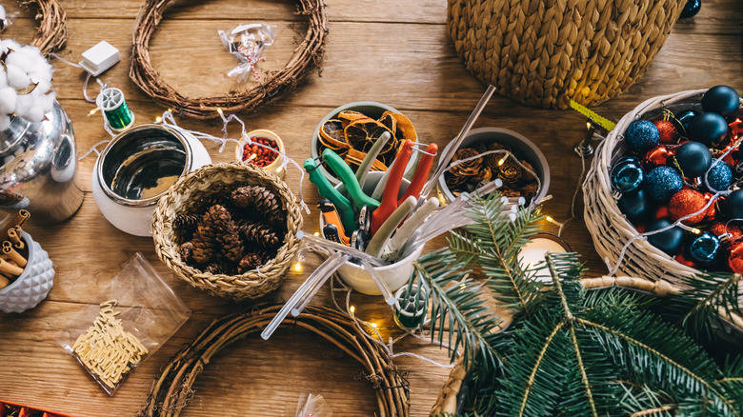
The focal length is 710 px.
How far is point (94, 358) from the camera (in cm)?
78.8
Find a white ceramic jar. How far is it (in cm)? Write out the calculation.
Position in the image: (142, 172)
Edge pixels: (102, 212), (184, 131)
Size in pixels = √((184 − 102)² + (212 − 131)²) = 115 px
Actual size ≈ 13.3 cm
Depth = focal length × actual size / size in pixels = 710 × 13.3 / 115 = 82.1 cm
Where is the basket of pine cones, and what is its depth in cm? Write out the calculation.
Position in the image: (228, 229)
Edge pixels: (153, 218), (298, 241)
Size in pixels = √((298 − 153)² + (241 − 218)²) = 147 px
Actual size ≈ 15.5 cm
Depth = focal length × actual size / size in pixels = 710 × 15.5 / 147 = 74.9 cm
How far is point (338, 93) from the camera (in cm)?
93.2
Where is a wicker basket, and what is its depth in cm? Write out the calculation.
Position in the image: (613, 219)
Edge pixels: (625, 116), (629, 274)
Size in pixels = √((629 − 625)² + (274 − 116)²) = 158 px
Actual size ≈ 16.7 cm
Depth = focal length × actual size / size in pixels = 710 × 16.7 / 158 = 75.0 cm
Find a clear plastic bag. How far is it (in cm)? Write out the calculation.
Position in the image: (124, 325)
Edge pixels: (84, 367), (164, 281)
Size in pixels = √((164 − 84)² + (367 − 281)²) = 117 px
Actual size ≈ 13.3 cm
Depth = focal length × actual size / size in pixels = 710 × 13.3 / 117 = 80.7 cm
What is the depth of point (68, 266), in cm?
85.0
